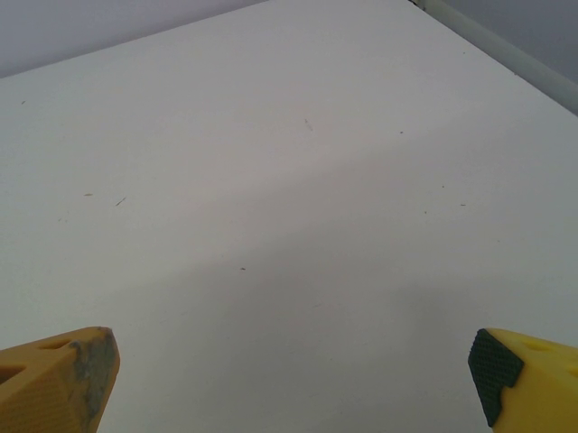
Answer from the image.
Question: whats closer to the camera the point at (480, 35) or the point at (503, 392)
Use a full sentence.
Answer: In this photo, of the point at (480, 35) and the point at (503, 392), the one closer to the camera is the point at (503, 392).

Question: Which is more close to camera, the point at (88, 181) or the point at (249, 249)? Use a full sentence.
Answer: Between the point at (88, 181) and the point at (249, 249), the lens is nearest to the point at (249, 249).

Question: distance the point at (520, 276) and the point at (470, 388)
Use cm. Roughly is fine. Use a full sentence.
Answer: distance from the point at (520, 276) to the point at (470, 388) is roughly 6 centimeters

